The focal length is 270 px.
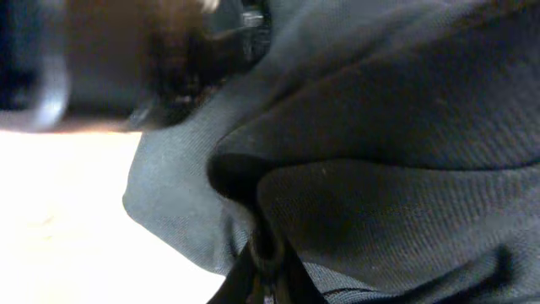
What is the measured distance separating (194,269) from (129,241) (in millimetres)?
53

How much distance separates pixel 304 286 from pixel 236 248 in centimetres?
11.2

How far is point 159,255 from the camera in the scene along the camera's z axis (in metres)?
0.189

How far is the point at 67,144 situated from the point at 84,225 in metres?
0.061

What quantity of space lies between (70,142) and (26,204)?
7.5 cm

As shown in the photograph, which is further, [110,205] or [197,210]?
[110,205]

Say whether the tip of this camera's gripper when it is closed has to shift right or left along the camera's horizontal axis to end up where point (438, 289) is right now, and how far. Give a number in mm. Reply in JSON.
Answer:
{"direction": "right", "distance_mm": 91}

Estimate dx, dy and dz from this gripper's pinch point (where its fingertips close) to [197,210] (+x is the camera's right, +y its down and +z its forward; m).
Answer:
(-0.044, 0.002, 0.076)

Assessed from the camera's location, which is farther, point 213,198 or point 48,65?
point 213,198

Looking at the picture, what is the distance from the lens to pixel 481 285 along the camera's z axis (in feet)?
0.456

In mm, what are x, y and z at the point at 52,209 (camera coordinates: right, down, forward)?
(-165, 45, 208)

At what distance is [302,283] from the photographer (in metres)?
0.062

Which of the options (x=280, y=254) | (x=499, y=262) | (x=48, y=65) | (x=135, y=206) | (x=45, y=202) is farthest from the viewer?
(x=45, y=202)

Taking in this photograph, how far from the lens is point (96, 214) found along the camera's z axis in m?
0.197

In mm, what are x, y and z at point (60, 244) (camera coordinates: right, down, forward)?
(-163, 74, 213)

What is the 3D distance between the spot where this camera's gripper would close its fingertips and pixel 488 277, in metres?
0.123

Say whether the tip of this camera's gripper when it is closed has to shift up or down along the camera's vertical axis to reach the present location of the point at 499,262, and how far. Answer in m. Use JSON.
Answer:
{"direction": "down", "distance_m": 0.020}

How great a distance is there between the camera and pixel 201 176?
16.2 centimetres

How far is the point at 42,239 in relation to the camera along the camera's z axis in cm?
21.8

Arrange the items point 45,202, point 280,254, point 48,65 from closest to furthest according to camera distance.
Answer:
point 48,65, point 280,254, point 45,202

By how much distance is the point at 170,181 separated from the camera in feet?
0.556

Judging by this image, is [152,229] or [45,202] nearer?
[152,229]

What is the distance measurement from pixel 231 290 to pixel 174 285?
0.158 meters

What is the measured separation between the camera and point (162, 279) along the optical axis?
0.193m

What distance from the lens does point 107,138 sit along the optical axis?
7.16 inches

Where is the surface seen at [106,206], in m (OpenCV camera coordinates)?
(-0.114, 0.040, 0.193)
